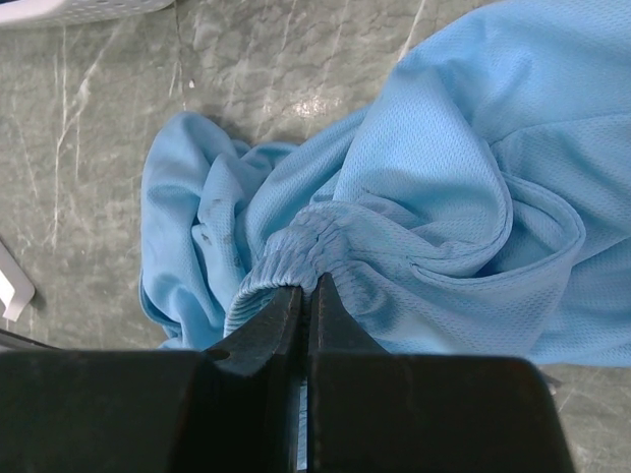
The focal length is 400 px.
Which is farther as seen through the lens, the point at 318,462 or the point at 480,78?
the point at 480,78

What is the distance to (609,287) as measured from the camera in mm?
168

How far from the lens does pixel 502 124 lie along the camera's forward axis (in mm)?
168

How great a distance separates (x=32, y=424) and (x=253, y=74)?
0.832 feet

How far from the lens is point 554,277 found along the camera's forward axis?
15.7cm

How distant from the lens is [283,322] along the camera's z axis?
9.5cm

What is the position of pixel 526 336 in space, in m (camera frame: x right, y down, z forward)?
(0.084, 0.040, 0.157)

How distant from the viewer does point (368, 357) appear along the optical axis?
3.4cm

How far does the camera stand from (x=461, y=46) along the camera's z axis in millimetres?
163

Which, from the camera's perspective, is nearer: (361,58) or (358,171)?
(358,171)

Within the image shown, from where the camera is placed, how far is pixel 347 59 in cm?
22.4

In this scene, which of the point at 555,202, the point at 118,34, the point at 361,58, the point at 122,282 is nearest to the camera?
the point at 555,202

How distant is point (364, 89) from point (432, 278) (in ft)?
0.396

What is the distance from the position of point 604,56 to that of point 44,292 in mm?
511

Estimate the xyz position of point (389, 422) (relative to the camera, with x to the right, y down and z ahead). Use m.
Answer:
(0.006, 0.014, 0.031)

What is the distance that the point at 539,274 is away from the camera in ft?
0.511

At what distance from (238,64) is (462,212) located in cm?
17.8
